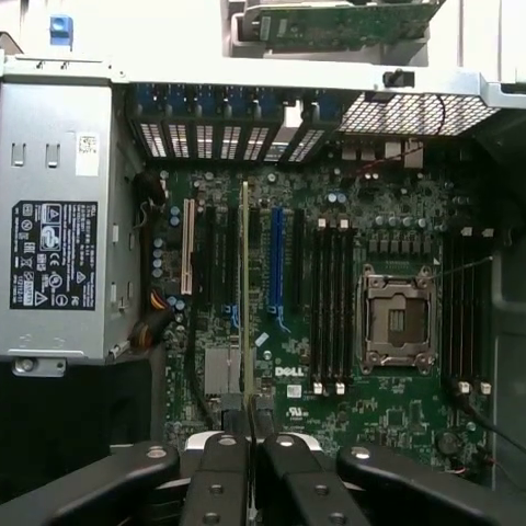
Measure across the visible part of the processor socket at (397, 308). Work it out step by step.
Real size ≈ 8.4 cm
Edges: (397, 276), (397, 366)
Size in the image = 366 − 276 = 90 px
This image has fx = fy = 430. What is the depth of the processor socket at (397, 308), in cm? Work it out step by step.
Depth = focal length × real size / size in the image = 430 × 8.4 / 90 = 40.1 cm
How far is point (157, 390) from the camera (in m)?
0.312
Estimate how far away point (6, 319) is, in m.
0.251
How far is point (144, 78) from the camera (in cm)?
25.2
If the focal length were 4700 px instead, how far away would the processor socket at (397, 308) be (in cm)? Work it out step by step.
Depth = focal length × real size / size in the image = 4700 × 8.4 / 90 = 438.7 cm
